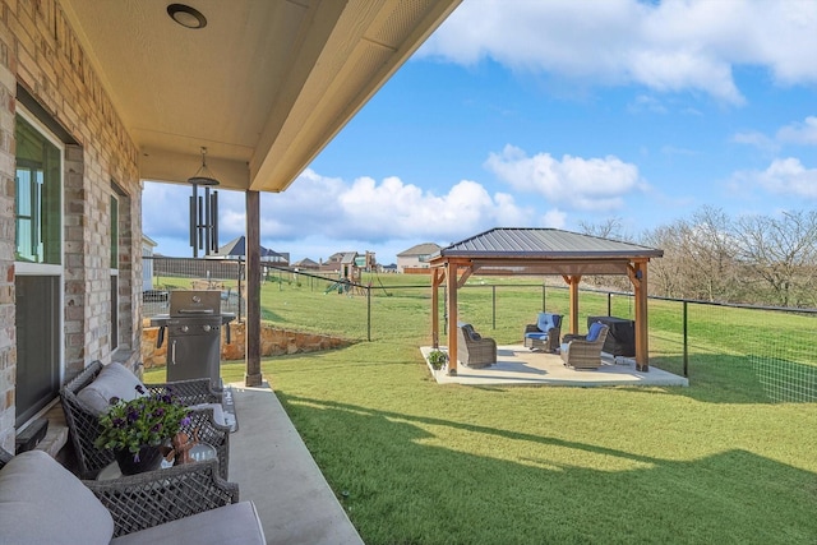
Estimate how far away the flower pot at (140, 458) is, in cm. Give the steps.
Edges: (115, 458), (162, 454)
True size ≈ 23.3 cm
Size in the image = sqrt((162 - 115)^2 + (458 - 454)^2) = 47 px
Focal length ≈ 410 px
Depth = focal length * true size / size in the image = 410 * 23.3 / 47 = 203.3 cm
